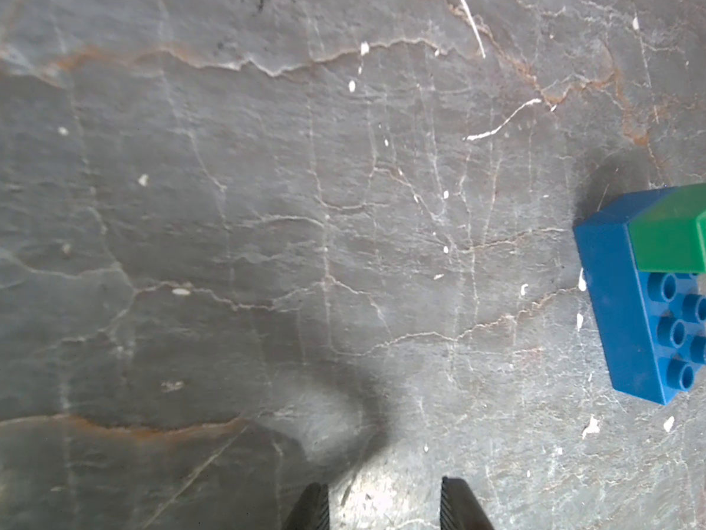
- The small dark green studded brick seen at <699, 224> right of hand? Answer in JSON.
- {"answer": true}
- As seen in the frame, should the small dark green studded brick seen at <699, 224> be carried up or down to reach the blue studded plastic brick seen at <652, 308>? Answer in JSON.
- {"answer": "down"}
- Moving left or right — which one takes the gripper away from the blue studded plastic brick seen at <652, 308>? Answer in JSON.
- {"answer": "left"}
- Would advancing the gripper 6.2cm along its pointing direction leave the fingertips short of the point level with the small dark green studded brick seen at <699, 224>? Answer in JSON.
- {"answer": false}
